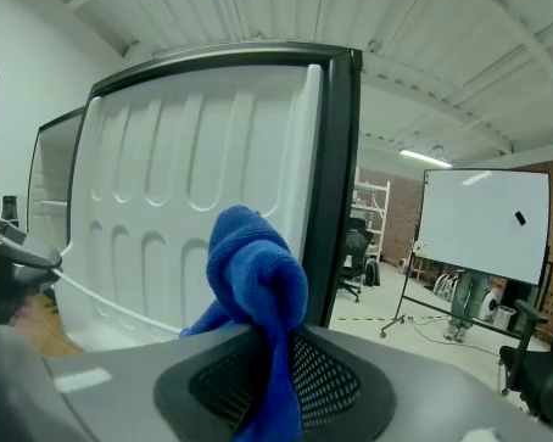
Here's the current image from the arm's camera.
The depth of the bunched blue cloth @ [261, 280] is 0.093 meters.
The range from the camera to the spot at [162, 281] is 0.195 meters.
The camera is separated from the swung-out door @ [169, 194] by 0.191 meters.
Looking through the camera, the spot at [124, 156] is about 0.198 meters away.
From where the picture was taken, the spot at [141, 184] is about 0.195 meters away.
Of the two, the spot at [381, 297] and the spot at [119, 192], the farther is the spot at [381, 297].
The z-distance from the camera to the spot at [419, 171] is 3.346 meters.
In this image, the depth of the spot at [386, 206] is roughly 3.317 meters.
